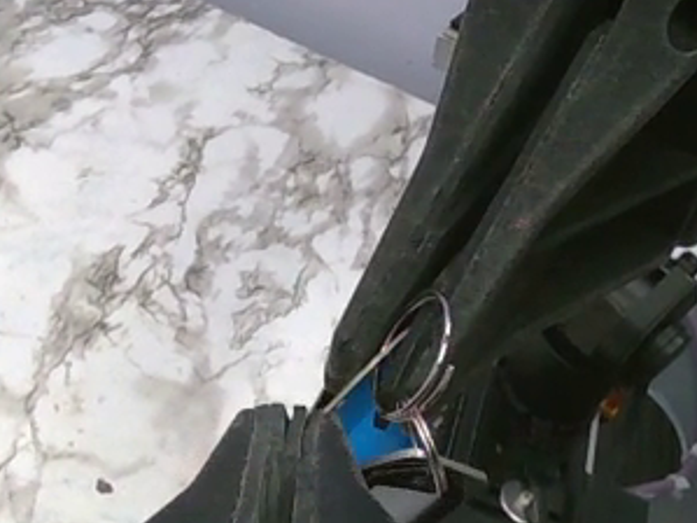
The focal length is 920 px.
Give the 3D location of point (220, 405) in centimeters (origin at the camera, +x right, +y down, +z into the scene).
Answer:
(-7.3, 8.2, 51.5)

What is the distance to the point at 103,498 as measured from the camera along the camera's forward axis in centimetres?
45.4

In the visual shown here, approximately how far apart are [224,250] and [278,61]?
0.229 metres

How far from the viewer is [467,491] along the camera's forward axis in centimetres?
52.3

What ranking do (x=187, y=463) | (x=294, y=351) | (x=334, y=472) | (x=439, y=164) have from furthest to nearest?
(x=294, y=351) → (x=187, y=463) → (x=439, y=164) → (x=334, y=472)

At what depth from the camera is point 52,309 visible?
1.718 ft

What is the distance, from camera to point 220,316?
1.836 feet

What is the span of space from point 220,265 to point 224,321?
0.154ft

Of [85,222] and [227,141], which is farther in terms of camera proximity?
[227,141]

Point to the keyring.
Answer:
(418, 358)

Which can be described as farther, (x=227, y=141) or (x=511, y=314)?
(x=227, y=141)

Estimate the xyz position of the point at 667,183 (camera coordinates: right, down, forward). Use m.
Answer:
(0.061, -0.015, 0.178)

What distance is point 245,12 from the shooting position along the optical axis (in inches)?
32.29

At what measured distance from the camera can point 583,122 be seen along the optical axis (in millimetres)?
151

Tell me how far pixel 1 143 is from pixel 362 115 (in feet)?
0.930

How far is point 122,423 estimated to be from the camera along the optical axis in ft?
1.597

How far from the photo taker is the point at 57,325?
51.6cm

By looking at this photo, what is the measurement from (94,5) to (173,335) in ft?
1.092
